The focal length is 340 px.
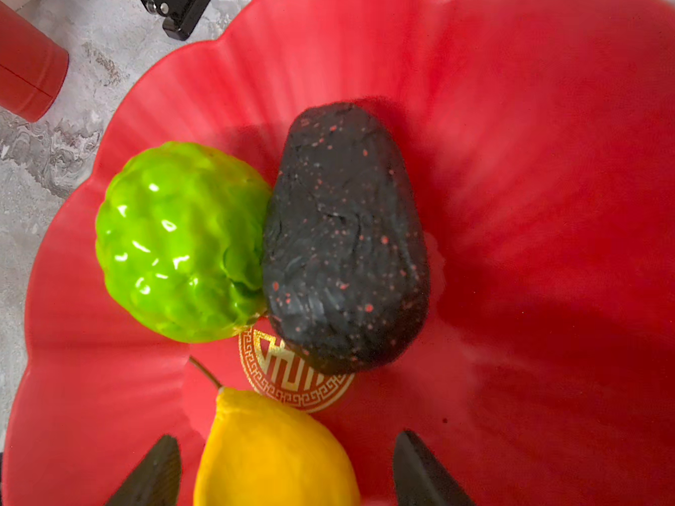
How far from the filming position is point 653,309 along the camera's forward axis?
86 mm

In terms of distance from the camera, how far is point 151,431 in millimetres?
147

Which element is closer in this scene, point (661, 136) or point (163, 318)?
point (661, 136)

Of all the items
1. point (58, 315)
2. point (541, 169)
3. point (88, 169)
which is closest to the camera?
point (541, 169)

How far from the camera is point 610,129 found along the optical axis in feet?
0.310

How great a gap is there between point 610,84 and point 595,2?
0.018 meters

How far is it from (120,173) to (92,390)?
0.333 feet

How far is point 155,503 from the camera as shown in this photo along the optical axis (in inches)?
2.69

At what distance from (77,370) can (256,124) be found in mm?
142

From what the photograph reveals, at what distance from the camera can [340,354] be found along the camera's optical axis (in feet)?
0.320

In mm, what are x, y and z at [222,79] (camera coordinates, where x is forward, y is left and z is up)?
(155, 55, 77)

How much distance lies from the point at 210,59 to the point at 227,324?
11.5 centimetres

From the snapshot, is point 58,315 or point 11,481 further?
point 58,315

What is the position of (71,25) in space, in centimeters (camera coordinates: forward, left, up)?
(36.6, 32.1, 25.9)

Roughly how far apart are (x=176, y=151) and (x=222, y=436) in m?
0.092

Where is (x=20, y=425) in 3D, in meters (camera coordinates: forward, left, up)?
(0.128, 0.141, -0.072)

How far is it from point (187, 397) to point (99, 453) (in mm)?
42

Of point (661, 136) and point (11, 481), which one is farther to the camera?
point (11, 481)

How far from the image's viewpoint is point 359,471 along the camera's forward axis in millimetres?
128

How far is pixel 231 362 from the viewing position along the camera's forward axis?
160 millimetres

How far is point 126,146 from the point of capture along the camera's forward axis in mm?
159

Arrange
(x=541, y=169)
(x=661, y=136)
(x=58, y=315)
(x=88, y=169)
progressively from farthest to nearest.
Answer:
(x=88, y=169), (x=58, y=315), (x=541, y=169), (x=661, y=136)

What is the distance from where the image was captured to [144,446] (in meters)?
0.143
